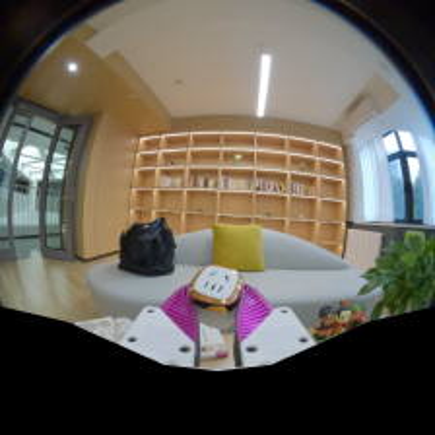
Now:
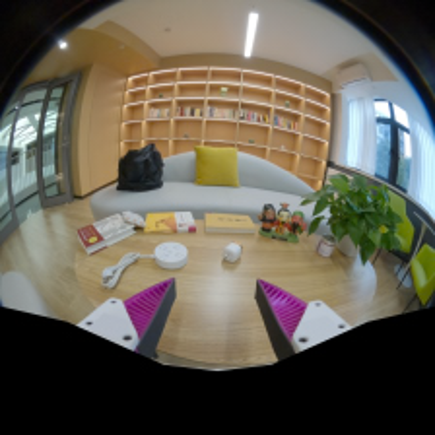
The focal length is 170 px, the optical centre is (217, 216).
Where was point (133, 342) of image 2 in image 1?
on the gripper
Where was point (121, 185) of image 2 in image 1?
[123, 265]
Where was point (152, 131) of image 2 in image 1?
[164, 201]
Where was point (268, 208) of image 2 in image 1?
[327, 313]
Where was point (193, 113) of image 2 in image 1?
[206, 184]
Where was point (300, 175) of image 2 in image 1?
[321, 244]
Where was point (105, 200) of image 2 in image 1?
[105, 281]
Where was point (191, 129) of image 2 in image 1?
[205, 202]
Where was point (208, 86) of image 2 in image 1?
[222, 153]
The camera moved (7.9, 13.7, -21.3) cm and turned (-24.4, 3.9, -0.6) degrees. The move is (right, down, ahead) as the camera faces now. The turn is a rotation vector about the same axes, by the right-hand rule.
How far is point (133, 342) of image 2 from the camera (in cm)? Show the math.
In image 1: it moves with the camera, so can't triangulate
Depth by eye ≈ 5.8 cm
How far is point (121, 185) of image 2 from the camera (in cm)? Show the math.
In image 1: (123, 265)
Lens distortion: too large to triangulate
Depth by eye ≈ 112.3 cm
